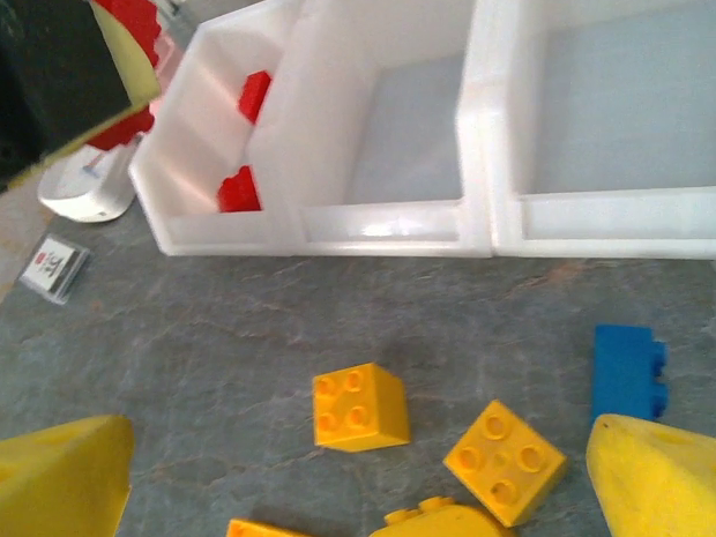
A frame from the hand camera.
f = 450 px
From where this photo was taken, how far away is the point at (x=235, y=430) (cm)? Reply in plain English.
Approximately 27.3 centimetres.
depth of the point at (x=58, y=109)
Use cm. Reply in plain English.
Somewhere near 13.8 centimetres.
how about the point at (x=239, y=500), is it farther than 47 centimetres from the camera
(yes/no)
No.
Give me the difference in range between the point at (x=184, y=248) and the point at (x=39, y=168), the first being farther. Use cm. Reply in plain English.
That's about 18.0 centimetres.
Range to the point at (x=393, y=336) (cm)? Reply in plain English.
Around 25.1 centimetres.
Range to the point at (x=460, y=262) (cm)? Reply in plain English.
It's roughly 25.2 centimetres from the lens.
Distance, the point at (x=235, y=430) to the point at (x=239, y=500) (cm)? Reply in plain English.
Roughly 3.9 centimetres in a straight line.
